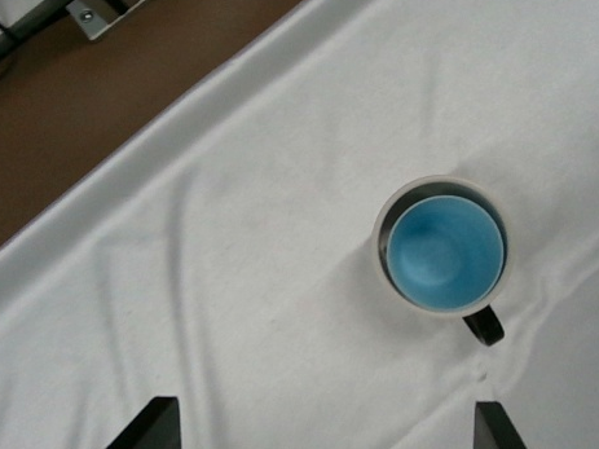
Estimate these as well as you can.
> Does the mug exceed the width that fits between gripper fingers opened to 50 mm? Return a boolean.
True
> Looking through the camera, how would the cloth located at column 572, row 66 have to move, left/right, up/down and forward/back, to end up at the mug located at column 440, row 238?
125 mm left, then 144 mm down, then 84 mm back
